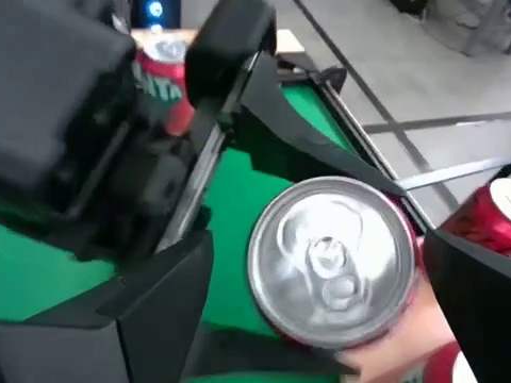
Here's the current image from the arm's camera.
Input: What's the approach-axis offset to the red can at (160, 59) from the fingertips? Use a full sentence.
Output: Moving straight along its axis, the tool tip reaches the level of the red can at (160, 59) after 0.305 m.
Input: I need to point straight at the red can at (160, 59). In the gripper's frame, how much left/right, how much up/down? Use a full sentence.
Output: To line the gripper up with the red can at (160, 59) in its own frame, it should move 0.157 m left and 0.056 m up.
